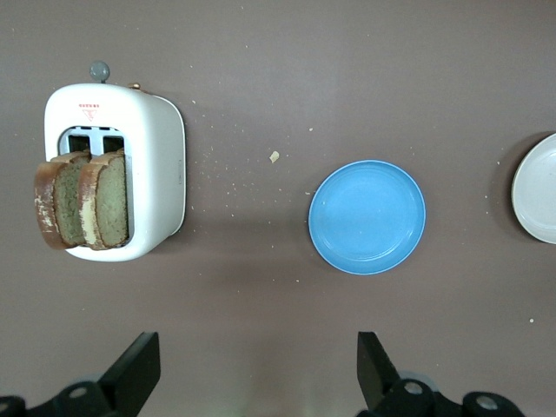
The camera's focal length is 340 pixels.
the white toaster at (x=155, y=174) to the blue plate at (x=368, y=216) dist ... 35.2 cm
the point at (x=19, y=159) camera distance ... 55.8 cm
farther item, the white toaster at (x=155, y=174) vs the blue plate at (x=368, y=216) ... the blue plate
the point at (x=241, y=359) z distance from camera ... 64.2 cm
